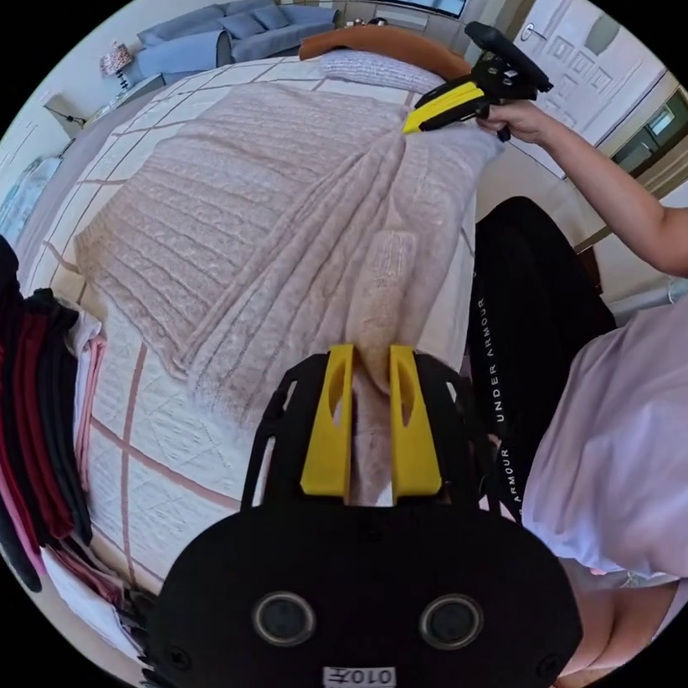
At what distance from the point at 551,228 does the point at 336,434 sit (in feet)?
1.731

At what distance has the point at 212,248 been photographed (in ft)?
0.698

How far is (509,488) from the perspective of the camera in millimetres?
261

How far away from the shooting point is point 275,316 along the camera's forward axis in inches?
6.92

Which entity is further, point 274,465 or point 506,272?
point 506,272

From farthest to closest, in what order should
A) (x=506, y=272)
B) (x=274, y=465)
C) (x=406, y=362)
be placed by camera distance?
(x=506, y=272) → (x=406, y=362) → (x=274, y=465)

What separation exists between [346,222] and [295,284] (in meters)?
0.079

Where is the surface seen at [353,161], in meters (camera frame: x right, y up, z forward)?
(0.008, 0.223, 0.237)

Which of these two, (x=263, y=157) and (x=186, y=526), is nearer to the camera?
(x=186, y=526)

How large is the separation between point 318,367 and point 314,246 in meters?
0.129

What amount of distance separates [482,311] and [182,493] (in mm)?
468

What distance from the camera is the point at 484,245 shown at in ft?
1.099

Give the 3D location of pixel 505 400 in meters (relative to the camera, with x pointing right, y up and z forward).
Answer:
(0.240, -0.084, 0.292)

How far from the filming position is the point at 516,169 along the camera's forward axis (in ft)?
3.649

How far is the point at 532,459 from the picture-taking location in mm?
239

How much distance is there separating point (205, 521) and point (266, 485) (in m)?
0.210

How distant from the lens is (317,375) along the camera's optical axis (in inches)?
4.03

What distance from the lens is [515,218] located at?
1.072ft

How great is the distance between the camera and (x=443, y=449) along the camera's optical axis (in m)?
0.068

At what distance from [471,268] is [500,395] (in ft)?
0.641

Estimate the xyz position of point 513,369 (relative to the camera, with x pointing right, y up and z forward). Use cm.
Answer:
(25.0, -3.7, 28.9)

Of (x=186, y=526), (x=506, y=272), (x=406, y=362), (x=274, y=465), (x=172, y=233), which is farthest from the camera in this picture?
(x=506, y=272)
